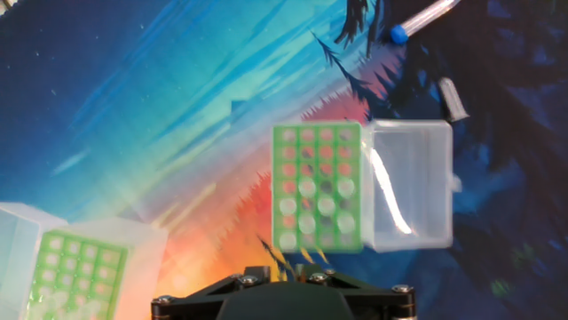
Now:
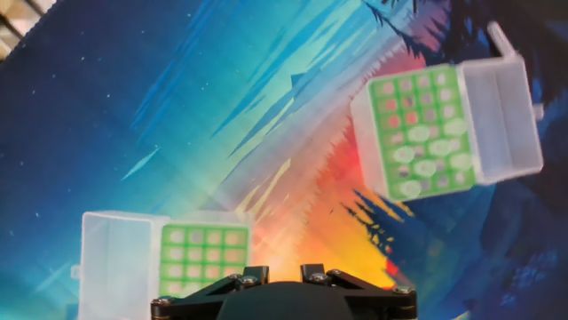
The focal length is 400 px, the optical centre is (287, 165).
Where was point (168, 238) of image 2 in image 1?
[47, 244]
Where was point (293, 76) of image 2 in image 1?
[234, 102]
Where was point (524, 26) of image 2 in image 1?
[482, 88]
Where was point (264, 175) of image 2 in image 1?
[187, 195]
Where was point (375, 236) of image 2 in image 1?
[284, 273]
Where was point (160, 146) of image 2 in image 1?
[92, 148]
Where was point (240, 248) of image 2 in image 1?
[114, 267]
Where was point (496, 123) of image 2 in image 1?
[420, 186]
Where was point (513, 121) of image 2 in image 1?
[433, 188]
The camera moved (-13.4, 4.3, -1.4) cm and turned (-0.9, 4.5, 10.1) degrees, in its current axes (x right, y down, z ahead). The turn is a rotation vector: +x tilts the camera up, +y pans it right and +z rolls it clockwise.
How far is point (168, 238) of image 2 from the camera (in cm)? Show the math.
Match in image 1: (47, 244)
Lens distortion: small
Without the rotation = (47, 244) rotated by (0.9, -4.5, -10.1) degrees = (22, 287)
Disparity in x = 22 - 168 = -146 px
Pixels from centre = 22 - 287 = -265 px
Depth = (focal length * move right - pixels from centre * move ahead) / disparity = (400 * (-13.4) - (-265) * (-1.4)) / (-146) = (-5360 - 371) / (-146) = -5731 / (-146) = 39.3 cm
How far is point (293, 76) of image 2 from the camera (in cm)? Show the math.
Match in image 1: (234, 102)
Lens distortion: small
Without the rotation = (234, 102) rotated by (0.9, -4.5, -10.1) degrees = (191, 108)
Disparity in x = 191 - 293 = -102 px
Pixels from centre = 191 - 287 = -96 px
Depth = (focal length * move right - pixels from centre * move ahead) / disparity = (400 * (-13.4) - (-96) * (-1.4)) / (-102) = (-5360 - 134.4) / (-102) = -5494.4 / (-102) = 53.9 cm
